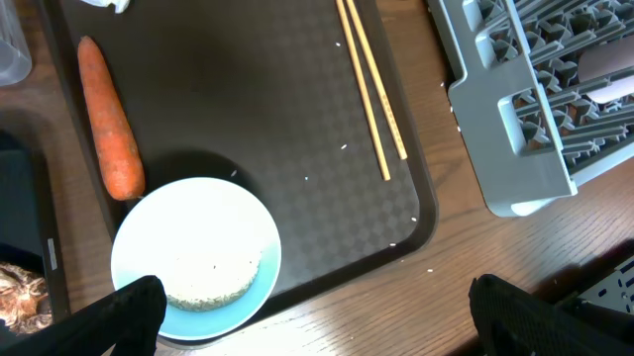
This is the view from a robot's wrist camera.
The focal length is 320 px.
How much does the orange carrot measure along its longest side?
Around 5.3 inches
